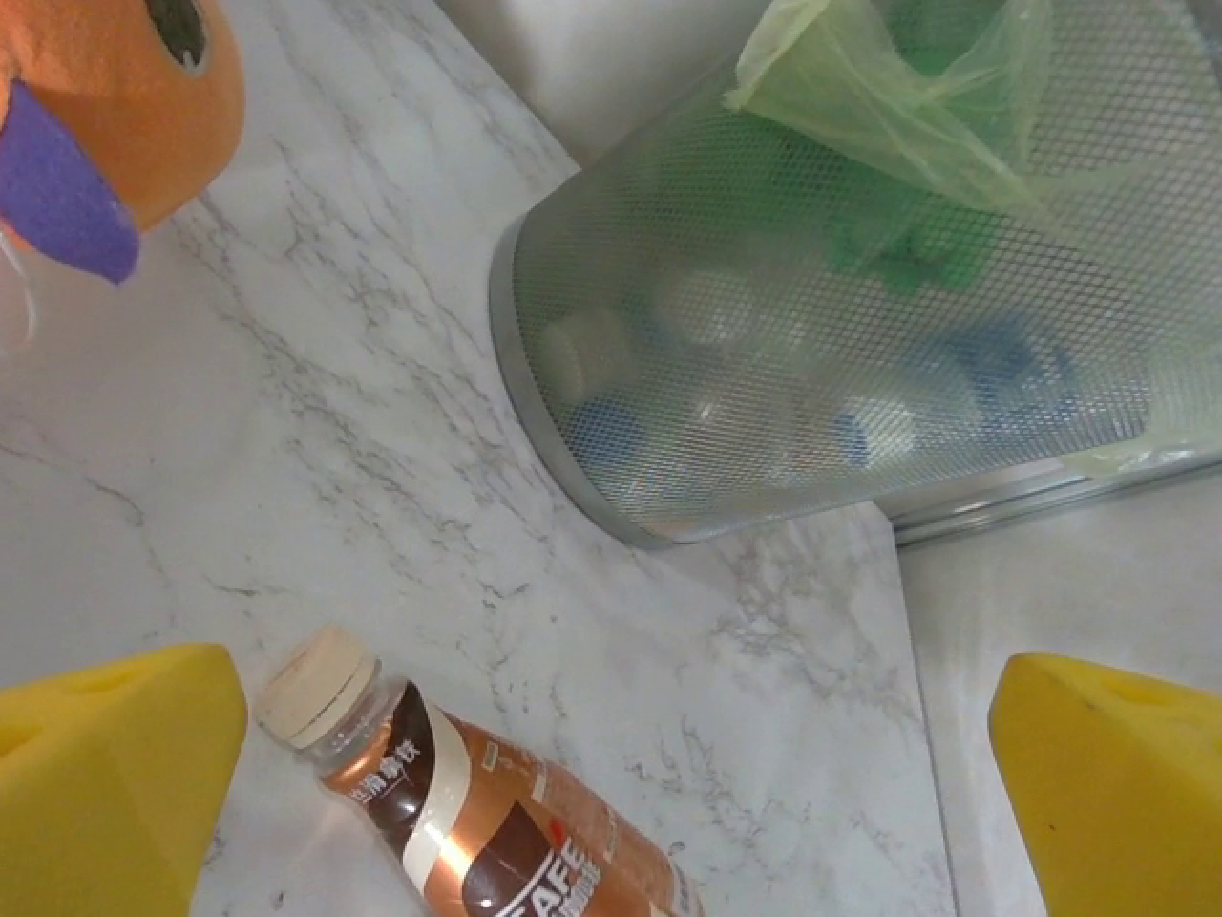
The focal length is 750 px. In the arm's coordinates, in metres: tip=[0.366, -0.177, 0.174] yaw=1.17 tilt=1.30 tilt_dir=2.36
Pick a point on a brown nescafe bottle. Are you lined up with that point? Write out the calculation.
Brown nescafe bottle: pixel (499, 835)
Spot straight below the gripper: (76, 800)
Gap right in the image: about 0.094 m
Gap up in the image: about -0.001 m
Image right, in the arm's axes = (cos(yaw), sin(yaw)) = (cos(1.17), sin(1.17)) = (0.390, 0.921)
Image up, in the arm's axes = (-sin(yaw), cos(yaw)) = (-0.921, 0.390)
Move = gap right * image right + gap up * image up = 0.094 * (0.390, 0.921) + (-0.001) * (-0.921, 0.390) = (0.038, 0.086) m
New position = tip + move = (0.366, -0.177) + (0.038, 0.086) = (0.404, -0.091) m
Distance to move = sqrt(0.038^2 + 0.086^2) = 0.094 m
Lined up (within 0.02 m)? 0.094 >= 0.02, so no
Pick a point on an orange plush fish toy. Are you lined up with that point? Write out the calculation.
Orange plush fish toy: pixel (121, 90)
Spot straight below the gripper: (76, 800)
Gap right in the image: about -0.071 m, ignoring height (the point only appears right of the landing spot because of the viewpoint)
Gap up in the image: about 0.123 m
Image right, in the arm's axes = (cos(yaw), sin(yaw)) = (cos(1.17), sin(1.17)) = (0.390, 0.921)
Image up, in the arm's axes = (-sin(yaw), cos(yaw)) = (-0.921, 0.390)
Move = gap right * image right + gap up * image up = -0.071 * (0.390, 0.921) + 0.123 * (-0.921, 0.390) = (-0.141, -0.017) m
New position = tip + move = (0.366, -0.177) + (-0.141, -0.017) = (0.225, -0.194) m
Distance to move = sqrt((-0.141)^2 + (-0.017)^2) = 0.142 m
Lined up (within 0.02 m)? 0.142 >= 0.02, so no
